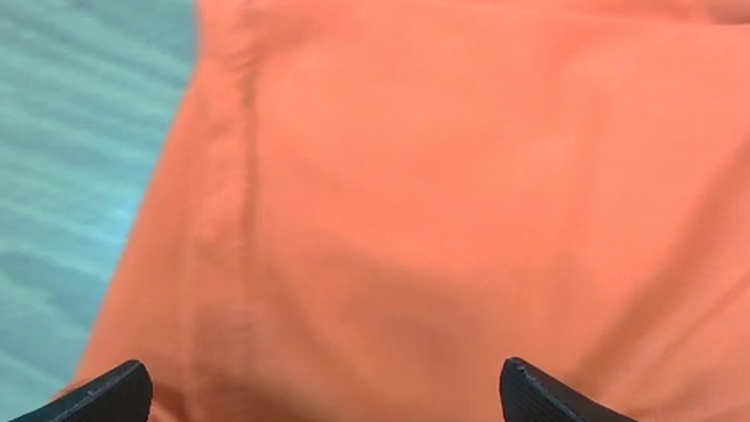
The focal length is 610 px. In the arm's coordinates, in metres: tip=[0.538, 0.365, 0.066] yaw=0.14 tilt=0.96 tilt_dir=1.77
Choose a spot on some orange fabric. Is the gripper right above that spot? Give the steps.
Orange fabric: pixel (466, 144)
Where the gripper would land: (337, 367)
Error right in the image ≈ 0.041 m
Error up in the image ≈ 0.068 m
Image right, in the arm's axes = (cos(yaw), sin(yaw)) = (cos(0.14), sin(0.14)) = (0.990, 0.140)
Image up, in the arm's axes = (-sin(yaw), cos(yaw)) = (-0.140, 0.990)
Move = error right · image right + error up · image up = 0.041 · (0.990, 0.140) + 0.068 · (-0.140, 0.990) = (0.031, 0.073) m
Goal = tip + move = (0.538, 0.365) + (0.031, 0.073) = (0.569, 0.438) m
Length of the move = √(0.031² + 0.073²) = 0.079 m
Lined up (within 0.02 m)? 0.079 ≥ 0.02, so no
